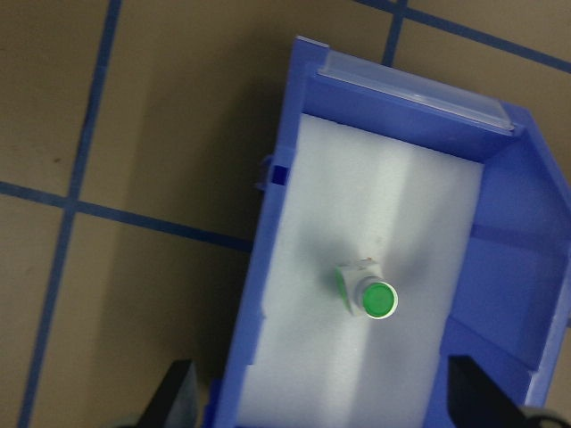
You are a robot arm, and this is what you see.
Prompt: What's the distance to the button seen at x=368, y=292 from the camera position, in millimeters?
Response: 296

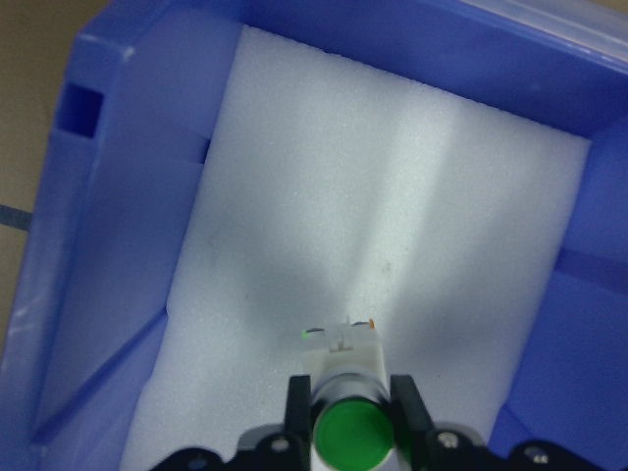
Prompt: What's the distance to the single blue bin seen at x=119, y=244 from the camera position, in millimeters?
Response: 138

